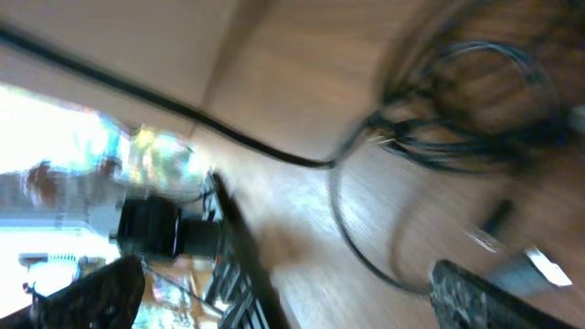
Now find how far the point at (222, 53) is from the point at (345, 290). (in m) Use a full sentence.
The distance of the point at (345, 290) from the point at (222, 53) is about 0.757 m.
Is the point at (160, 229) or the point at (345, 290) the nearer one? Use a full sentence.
For the point at (160, 229) versus the point at (345, 290), closer to the camera is the point at (345, 290).
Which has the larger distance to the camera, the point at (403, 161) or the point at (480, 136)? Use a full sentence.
Measured from the camera, the farther of the point at (403, 161) and the point at (480, 136) is the point at (403, 161).
